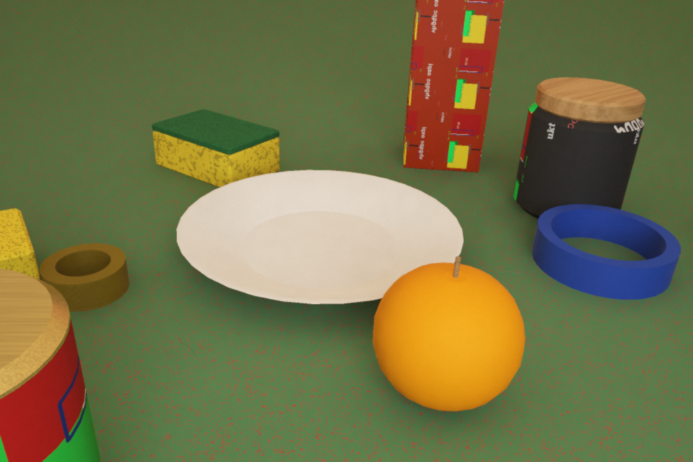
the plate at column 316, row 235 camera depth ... 45.0 centimetres
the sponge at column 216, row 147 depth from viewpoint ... 51.0 centimetres
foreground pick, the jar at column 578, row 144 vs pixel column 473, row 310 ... Pixel column 473, row 310
